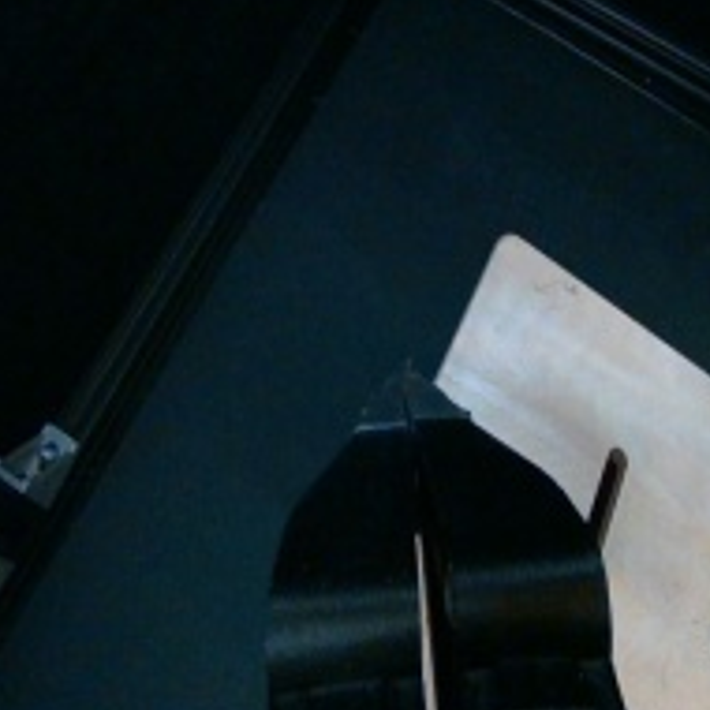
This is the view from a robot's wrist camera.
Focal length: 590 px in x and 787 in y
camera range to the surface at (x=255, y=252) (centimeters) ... 34
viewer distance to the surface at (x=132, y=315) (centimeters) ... 31
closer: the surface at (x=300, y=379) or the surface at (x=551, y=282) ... surface at (x=551, y=282)
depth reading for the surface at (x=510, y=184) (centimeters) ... 36
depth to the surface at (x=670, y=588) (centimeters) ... 22
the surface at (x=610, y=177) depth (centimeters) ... 37
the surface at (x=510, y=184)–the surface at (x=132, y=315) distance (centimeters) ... 23
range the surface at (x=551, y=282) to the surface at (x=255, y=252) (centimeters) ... 17
